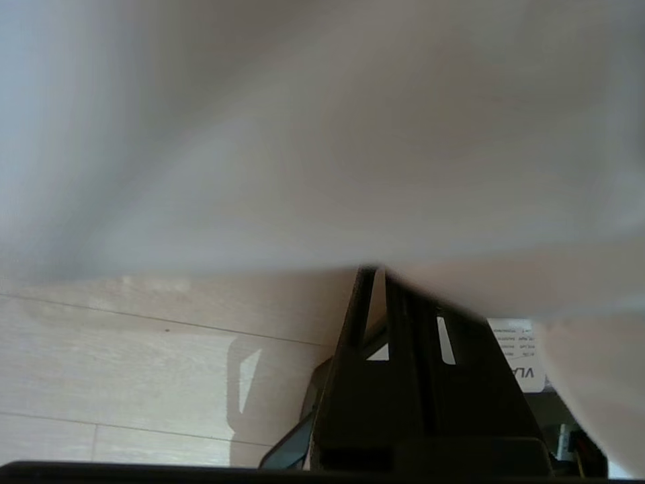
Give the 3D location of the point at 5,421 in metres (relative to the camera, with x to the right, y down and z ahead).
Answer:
(-0.525, 0.300, 0.775)

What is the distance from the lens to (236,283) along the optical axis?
29.20 inches

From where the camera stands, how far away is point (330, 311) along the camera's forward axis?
75.0 centimetres

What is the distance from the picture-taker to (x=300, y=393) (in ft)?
2.524

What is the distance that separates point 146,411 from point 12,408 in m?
0.216

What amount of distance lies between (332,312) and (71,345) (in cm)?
43.5

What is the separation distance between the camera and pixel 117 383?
0.767 m

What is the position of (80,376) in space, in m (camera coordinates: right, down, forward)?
(-0.402, 0.225, 0.766)

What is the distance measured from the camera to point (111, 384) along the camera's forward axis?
76.8cm

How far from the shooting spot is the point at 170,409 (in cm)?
77.3

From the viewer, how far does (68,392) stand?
769 mm

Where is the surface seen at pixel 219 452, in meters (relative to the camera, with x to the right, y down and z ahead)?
(-0.180, 0.372, 0.786)

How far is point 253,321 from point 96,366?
0.891 ft

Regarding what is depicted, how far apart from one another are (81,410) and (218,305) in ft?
0.969

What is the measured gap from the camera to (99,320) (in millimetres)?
755

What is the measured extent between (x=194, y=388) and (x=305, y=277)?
27.2cm

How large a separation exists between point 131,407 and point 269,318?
280 millimetres

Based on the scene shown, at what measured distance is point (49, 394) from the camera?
0.770 m
